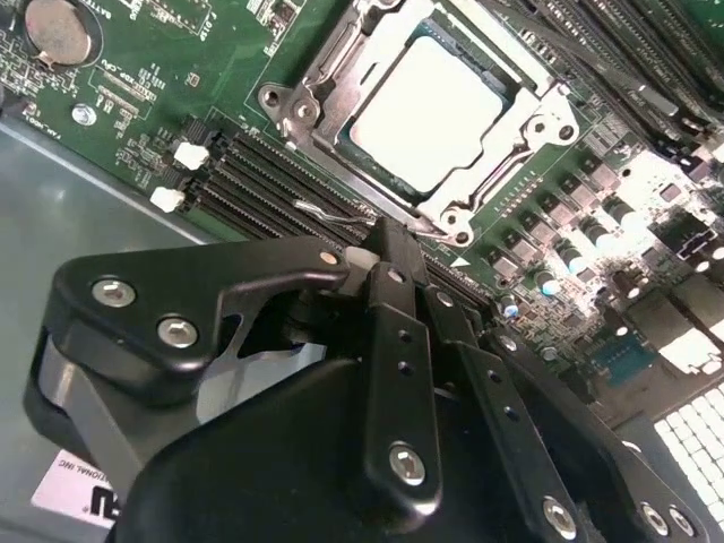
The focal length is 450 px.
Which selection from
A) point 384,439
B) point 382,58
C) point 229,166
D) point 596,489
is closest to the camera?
point 384,439

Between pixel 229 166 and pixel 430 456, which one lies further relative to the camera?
pixel 229 166

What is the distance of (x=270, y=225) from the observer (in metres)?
0.187

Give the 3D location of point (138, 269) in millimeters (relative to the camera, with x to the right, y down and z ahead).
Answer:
(-39, 0, 78)

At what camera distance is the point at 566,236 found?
193 millimetres

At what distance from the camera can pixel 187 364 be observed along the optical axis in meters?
0.067

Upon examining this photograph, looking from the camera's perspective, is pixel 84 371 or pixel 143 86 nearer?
pixel 84 371

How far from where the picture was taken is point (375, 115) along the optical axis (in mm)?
158

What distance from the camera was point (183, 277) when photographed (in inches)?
3.22

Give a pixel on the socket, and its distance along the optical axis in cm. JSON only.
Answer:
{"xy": [327, 69], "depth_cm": 15.1}

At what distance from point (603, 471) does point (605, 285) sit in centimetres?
14.1

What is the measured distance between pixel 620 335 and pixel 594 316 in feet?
0.048

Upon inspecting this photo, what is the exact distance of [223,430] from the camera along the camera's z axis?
63mm

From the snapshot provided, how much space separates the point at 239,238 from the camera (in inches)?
7.58

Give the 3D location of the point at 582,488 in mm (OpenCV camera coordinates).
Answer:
(45, 44, 90)

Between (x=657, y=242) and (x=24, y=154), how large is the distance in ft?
0.852

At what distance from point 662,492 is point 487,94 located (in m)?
0.125

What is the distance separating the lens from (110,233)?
0.179 m
